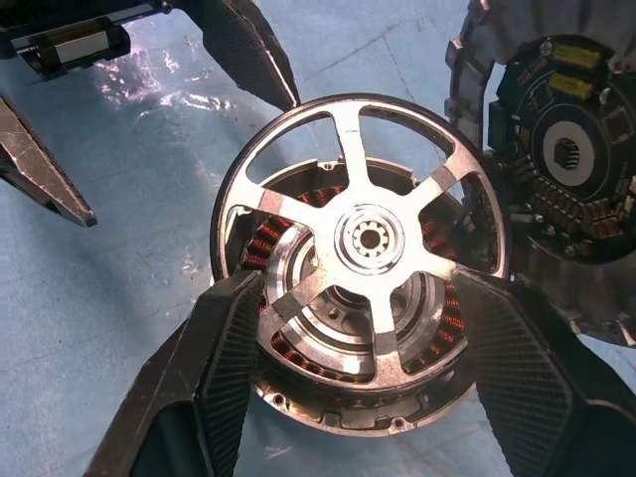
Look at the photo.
<question>distance the spoked rotor at x=362, y=238 and the surface at x=210, y=444</question>
<answer>6.4 cm.</answer>
<question>How far does the camera sit from the surface at x=500, y=335?</question>
<answer>7.9 cm.</answer>
<question>Check if the surface at x=145, y=370 is closer to camera than the spoked rotor at x=362, y=238.</question>
<answer>Yes.</answer>
<question>Could you estimate how far the surface at x=87, y=342 is from the camera?</question>
<answer>14.5 cm.</answer>
